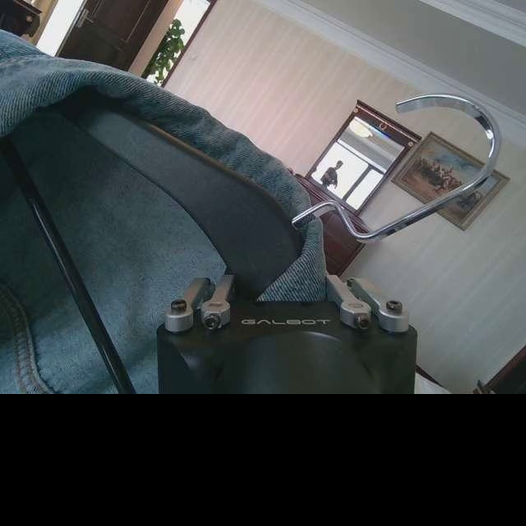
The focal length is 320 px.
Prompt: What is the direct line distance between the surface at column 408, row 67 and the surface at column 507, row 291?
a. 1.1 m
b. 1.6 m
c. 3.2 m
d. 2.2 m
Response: d

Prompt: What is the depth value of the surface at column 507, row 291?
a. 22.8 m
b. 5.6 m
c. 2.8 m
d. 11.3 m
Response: c

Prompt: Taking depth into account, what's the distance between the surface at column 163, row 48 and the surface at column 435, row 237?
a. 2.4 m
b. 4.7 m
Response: b

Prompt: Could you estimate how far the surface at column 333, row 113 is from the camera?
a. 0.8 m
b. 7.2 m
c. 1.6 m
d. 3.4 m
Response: d

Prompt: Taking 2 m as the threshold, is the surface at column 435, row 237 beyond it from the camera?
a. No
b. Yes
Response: b

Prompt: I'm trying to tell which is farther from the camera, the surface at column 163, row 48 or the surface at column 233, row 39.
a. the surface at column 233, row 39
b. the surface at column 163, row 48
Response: b

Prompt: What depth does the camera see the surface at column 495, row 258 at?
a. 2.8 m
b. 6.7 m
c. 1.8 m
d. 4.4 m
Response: a

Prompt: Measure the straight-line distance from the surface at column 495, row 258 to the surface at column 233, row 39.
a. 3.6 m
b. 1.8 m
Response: a

